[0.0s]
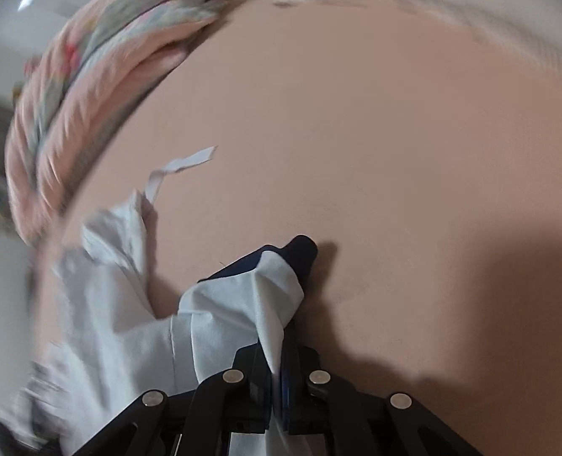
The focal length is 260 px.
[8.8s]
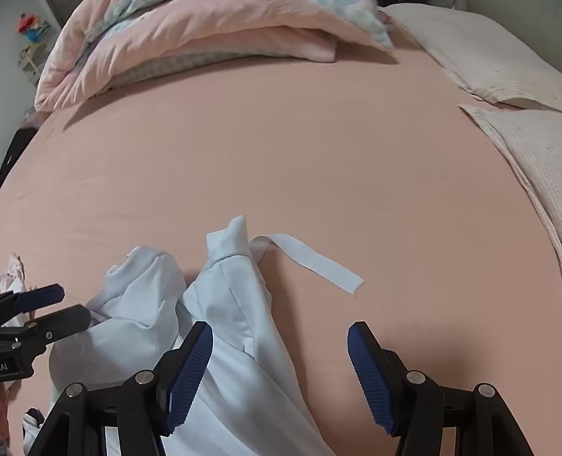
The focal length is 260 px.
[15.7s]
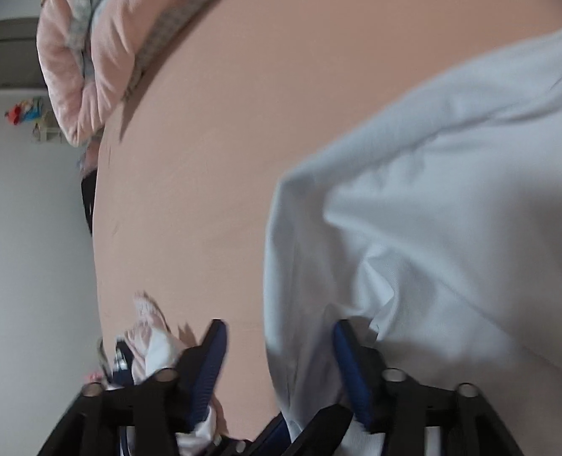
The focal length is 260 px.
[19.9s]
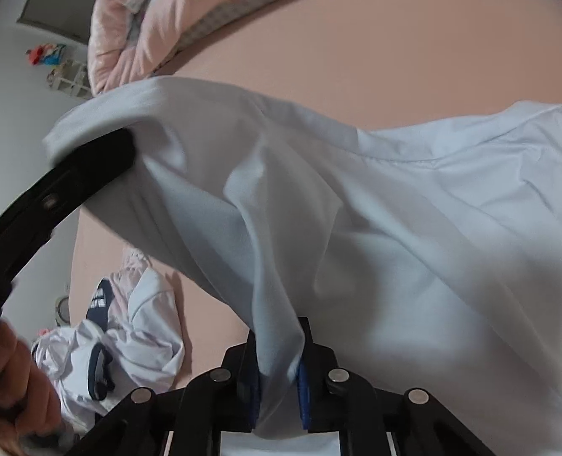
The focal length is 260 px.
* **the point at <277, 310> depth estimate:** 9 centimeters
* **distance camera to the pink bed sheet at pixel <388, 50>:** 20 centimeters
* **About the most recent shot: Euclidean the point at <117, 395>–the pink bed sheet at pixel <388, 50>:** 50 centimeters
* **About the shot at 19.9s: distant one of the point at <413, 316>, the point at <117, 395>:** The point at <117, 395>
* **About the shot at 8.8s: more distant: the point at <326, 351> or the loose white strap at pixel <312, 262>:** The loose white strap at pixel <312, 262>
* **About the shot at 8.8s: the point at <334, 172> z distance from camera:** 25 centimeters
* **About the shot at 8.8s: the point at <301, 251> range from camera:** 21 centimeters
